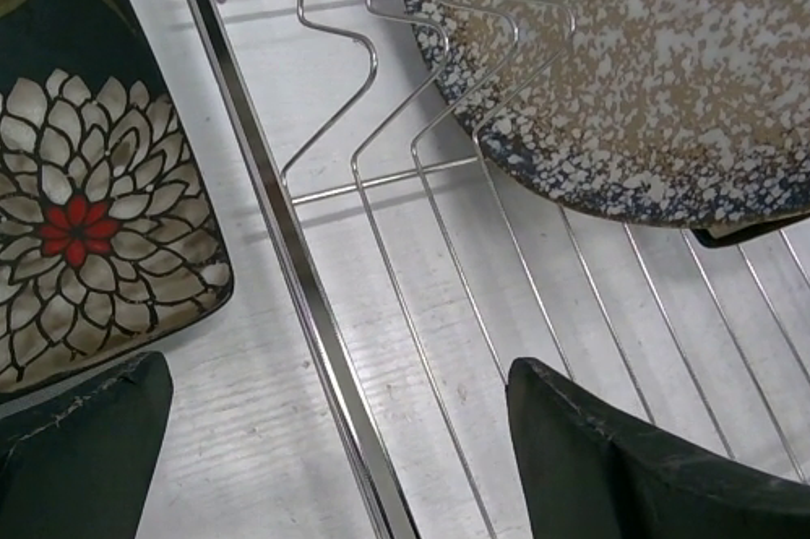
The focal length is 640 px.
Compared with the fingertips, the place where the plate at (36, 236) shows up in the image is higher.
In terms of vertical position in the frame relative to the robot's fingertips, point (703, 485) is further down.
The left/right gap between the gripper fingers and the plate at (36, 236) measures 11.9 centimeters left.
